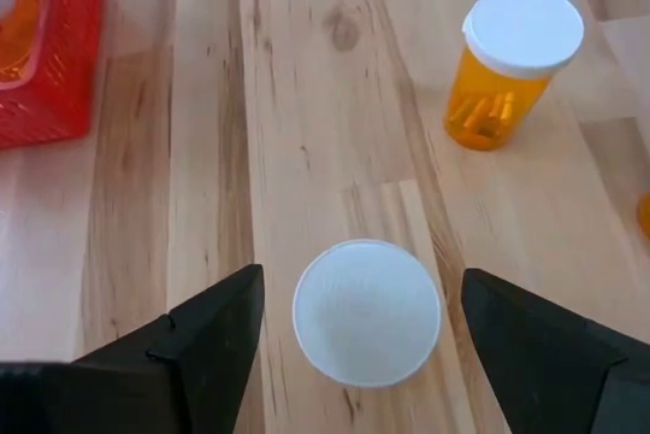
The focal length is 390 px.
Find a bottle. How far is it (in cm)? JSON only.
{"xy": [521, 34], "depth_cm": 15.3}
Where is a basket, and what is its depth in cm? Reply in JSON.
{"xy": [24, 112], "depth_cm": 19.0}
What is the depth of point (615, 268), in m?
0.18
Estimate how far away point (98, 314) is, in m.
0.19
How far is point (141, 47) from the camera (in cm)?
25.0
